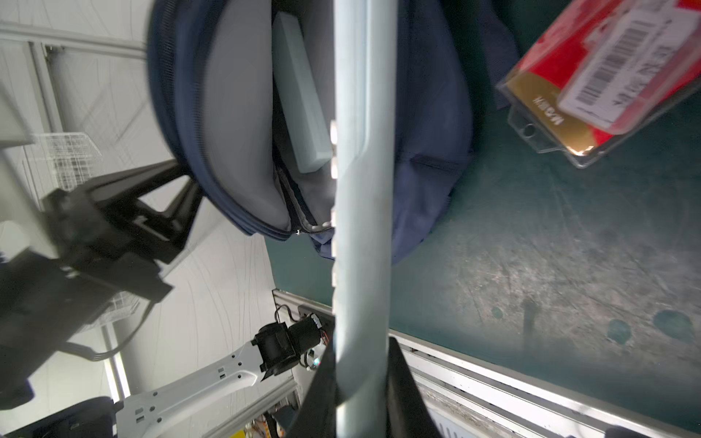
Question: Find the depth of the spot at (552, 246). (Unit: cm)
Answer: 19.7

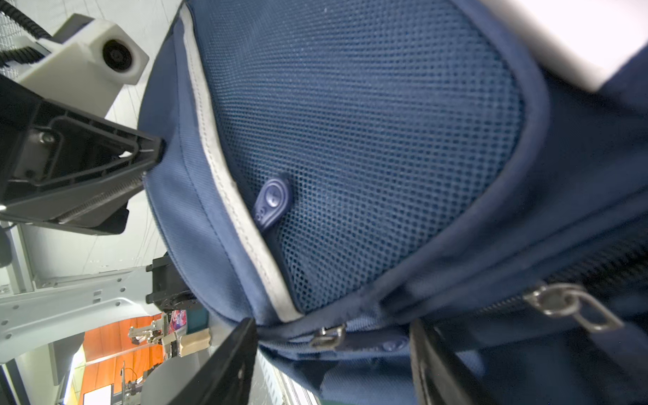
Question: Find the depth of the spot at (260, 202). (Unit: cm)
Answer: 9.7

